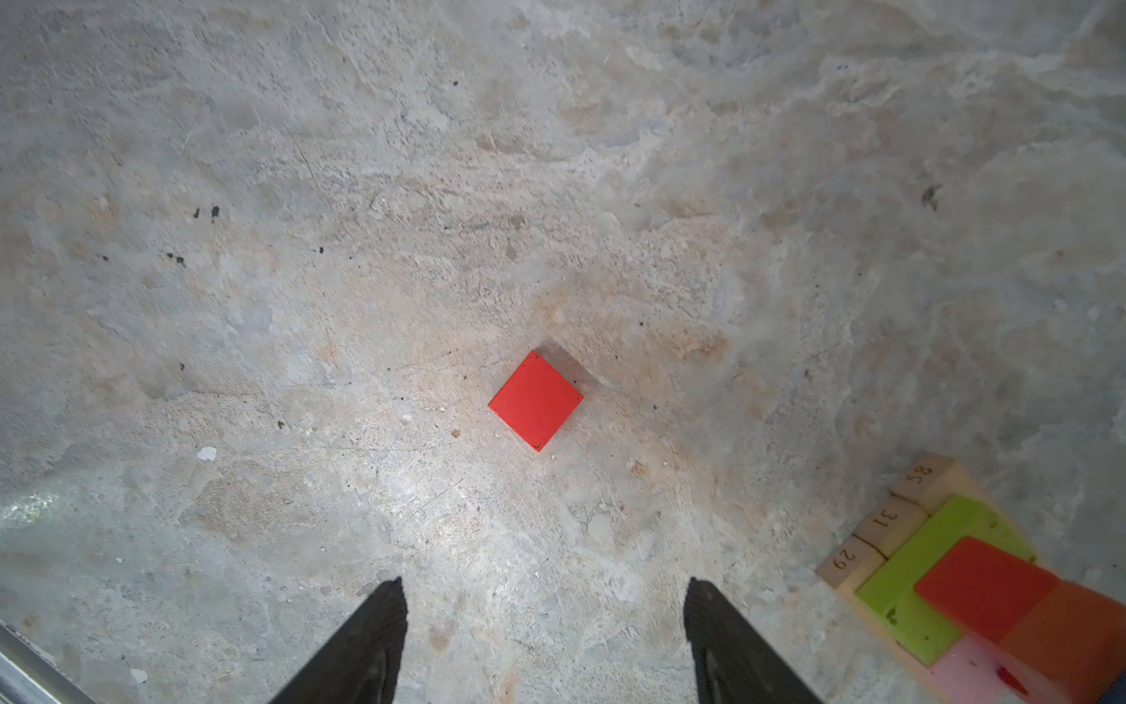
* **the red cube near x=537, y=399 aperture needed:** 2.9 cm
